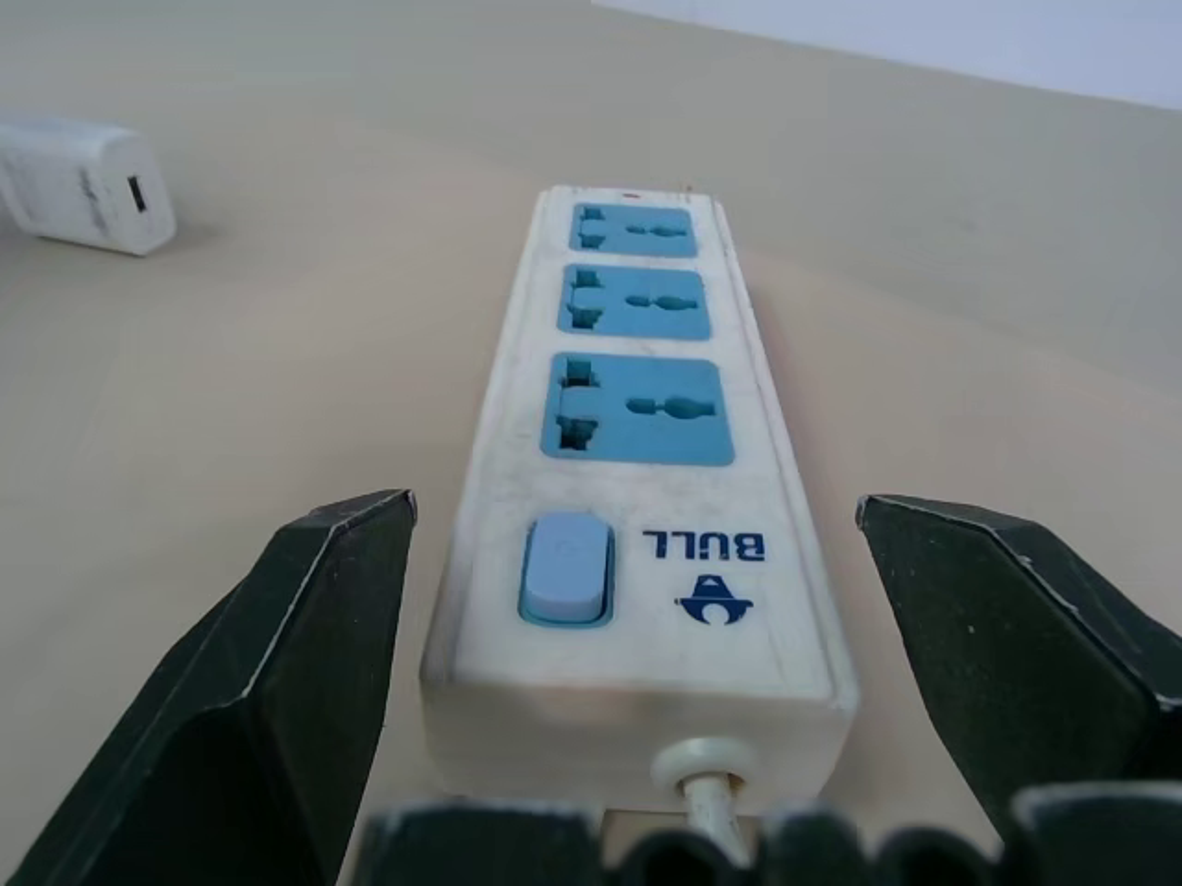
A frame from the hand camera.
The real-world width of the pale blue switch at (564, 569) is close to 1.3 cm.
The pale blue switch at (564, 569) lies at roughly 10.1 cm from the camera.
